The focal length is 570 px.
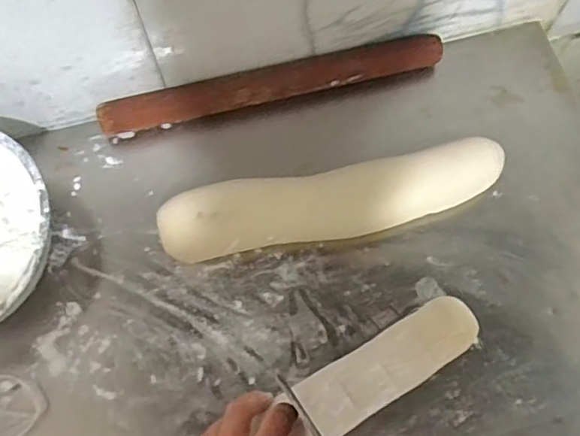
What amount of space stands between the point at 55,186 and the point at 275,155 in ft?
0.738

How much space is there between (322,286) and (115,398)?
0.706ft

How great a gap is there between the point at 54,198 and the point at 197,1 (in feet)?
0.788

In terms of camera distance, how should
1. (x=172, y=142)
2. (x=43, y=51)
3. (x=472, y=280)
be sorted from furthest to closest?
1. (x=172, y=142)
2. (x=472, y=280)
3. (x=43, y=51)

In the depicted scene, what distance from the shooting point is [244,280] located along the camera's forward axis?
54.4 centimetres

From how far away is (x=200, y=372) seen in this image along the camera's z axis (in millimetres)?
522

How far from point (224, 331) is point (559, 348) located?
309mm

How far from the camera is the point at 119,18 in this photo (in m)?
0.476

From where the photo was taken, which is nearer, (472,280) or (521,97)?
(472,280)

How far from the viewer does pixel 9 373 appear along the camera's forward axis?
1.685 ft

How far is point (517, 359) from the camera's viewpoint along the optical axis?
51.6cm

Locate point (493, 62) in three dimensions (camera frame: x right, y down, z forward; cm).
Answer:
(22.5, -17.2, 62.5)

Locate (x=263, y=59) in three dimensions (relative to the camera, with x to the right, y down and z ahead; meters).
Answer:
(-0.027, -0.159, 0.572)

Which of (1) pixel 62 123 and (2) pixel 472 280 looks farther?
(1) pixel 62 123

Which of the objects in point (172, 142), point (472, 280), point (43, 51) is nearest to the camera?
point (43, 51)

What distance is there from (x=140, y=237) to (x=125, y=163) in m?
0.082

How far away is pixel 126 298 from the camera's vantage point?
21.27 inches

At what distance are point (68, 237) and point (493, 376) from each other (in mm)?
421

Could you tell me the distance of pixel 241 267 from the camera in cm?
54.8

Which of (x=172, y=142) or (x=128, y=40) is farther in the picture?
(x=172, y=142)

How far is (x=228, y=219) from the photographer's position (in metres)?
0.514

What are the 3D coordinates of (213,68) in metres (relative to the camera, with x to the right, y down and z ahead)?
(-0.076, -0.149, 0.568)

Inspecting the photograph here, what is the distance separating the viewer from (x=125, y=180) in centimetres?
57.4
